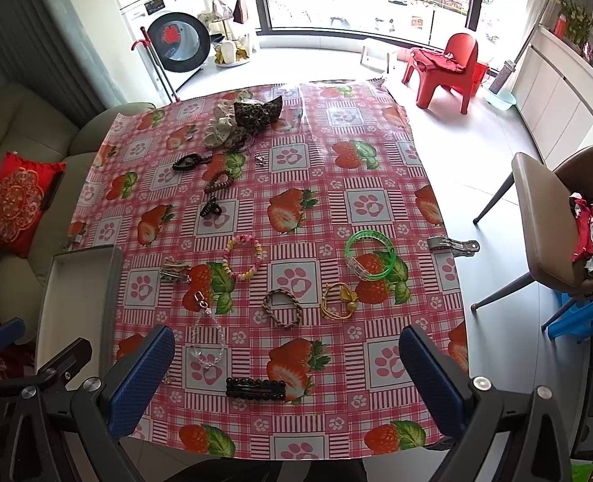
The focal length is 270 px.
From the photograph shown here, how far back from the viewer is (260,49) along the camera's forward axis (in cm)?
201.4

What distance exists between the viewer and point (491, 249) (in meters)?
0.94

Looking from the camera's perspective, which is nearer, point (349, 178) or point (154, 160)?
point (349, 178)

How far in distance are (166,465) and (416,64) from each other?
239.0 centimetres

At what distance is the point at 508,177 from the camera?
28.50 inches

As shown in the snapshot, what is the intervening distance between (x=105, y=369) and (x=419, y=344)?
0.43 m

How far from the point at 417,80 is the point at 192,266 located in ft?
6.52

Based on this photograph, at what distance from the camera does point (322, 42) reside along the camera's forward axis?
1.84 metres

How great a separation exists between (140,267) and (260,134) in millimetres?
358

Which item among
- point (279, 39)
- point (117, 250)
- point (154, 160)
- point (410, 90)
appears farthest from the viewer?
point (279, 39)

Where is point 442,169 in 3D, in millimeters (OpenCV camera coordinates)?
(737, -366, 1159)

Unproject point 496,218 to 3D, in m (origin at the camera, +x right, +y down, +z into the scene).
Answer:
(0.964, -0.117, 1.008)

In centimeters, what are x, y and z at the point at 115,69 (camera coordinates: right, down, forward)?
(-84.3, -82.9, 84.0)

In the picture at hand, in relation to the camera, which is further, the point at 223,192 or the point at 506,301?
the point at 506,301

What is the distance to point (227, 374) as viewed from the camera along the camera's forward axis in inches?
12.57

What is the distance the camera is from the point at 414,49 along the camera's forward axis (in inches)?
49.44

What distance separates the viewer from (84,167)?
69.1cm

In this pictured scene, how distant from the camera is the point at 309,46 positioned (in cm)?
190.9

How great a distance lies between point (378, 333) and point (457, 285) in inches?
5.87

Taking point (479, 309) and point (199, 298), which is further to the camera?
point (479, 309)

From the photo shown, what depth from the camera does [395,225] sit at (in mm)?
404

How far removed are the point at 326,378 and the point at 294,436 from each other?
9.1 centimetres

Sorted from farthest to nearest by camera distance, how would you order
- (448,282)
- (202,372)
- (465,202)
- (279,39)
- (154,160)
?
(279,39) → (465,202) → (154,160) → (448,282) → (202,372)
